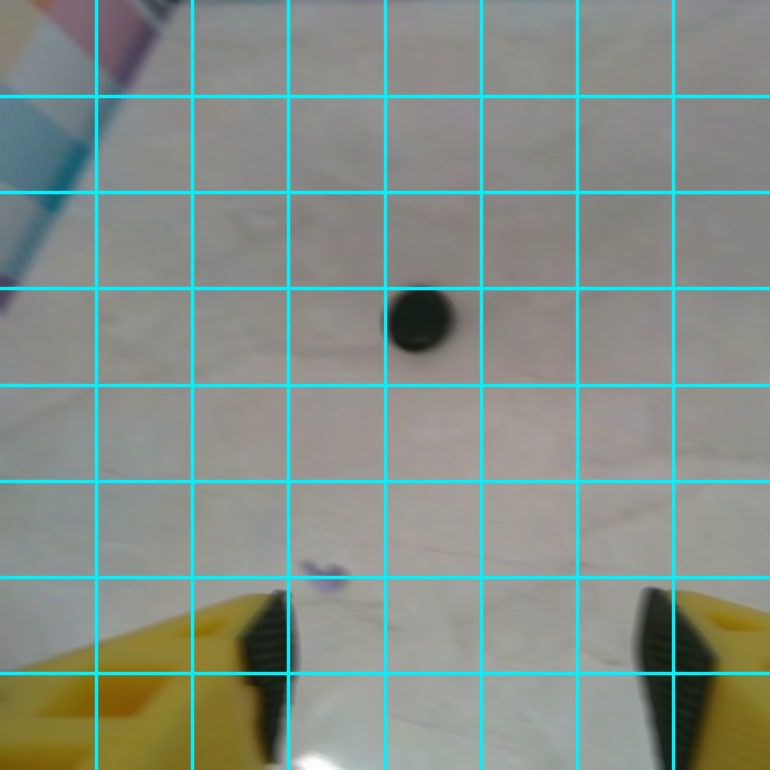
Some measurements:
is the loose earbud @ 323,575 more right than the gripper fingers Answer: no
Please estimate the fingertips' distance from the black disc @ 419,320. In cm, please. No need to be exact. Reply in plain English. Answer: 36 centimetres from the fingertips.
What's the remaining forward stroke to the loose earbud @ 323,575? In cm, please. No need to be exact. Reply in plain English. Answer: The loose earbud @ 323,575: 25 centimetres.
